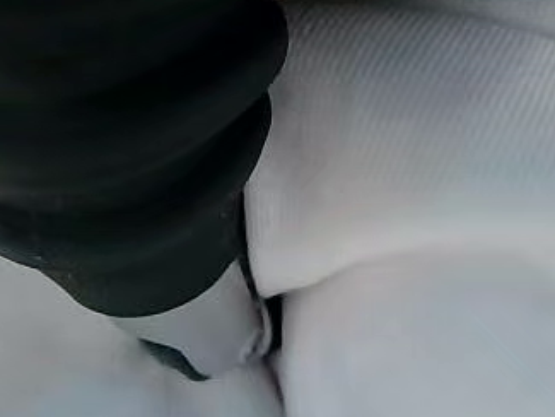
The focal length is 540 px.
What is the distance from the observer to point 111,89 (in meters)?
0.069

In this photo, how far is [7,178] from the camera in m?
0.076

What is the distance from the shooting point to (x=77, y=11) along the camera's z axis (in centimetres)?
5.9

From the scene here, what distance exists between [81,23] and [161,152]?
0.059 ft

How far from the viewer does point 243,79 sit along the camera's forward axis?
0.242 feet

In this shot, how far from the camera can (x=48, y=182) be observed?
7.5 centimetres

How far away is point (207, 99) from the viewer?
7.2 centimetres

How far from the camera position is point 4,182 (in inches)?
3.00

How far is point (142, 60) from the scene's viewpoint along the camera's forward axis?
0.068m

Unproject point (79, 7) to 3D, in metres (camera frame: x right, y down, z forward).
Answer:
(-0.019, -0.019, 0.059)

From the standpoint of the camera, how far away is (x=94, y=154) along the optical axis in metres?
0.072

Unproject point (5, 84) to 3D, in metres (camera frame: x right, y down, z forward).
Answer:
(-0.030, -0.013, 0.067)

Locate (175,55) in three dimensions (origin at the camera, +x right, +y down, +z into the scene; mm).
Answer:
(-12, -18, 70)
